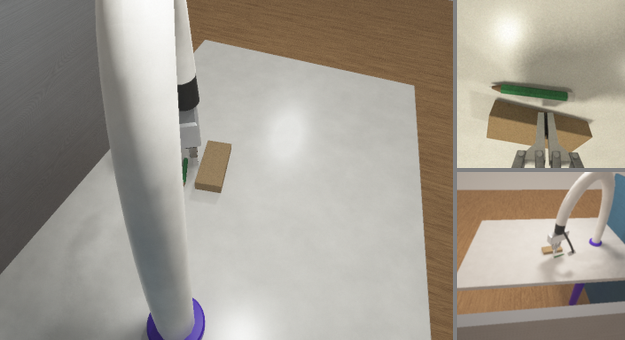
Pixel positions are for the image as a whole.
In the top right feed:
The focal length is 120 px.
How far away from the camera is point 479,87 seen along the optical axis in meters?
0.132

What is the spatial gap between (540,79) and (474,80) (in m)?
0.071

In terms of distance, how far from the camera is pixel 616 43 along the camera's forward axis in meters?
0.100

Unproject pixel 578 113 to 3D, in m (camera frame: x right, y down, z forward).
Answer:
(0.051, 0.041, 0.163)

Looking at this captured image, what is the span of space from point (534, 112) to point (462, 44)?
10.6 cm

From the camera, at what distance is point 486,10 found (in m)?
0.084

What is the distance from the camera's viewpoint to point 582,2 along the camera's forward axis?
0.268 feet

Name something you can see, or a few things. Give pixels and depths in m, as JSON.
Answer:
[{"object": "pencil", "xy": [535, 93], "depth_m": 0.125}, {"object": "box", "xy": [525, 125], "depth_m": 0.139}]

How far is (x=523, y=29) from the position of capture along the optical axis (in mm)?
93

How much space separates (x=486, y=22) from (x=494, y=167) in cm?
38.8

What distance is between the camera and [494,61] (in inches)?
4.36

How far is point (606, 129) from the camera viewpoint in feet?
0.618

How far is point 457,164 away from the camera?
1.061 feet

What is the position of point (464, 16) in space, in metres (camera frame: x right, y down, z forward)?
(-0.057, -0.050, 0.086)
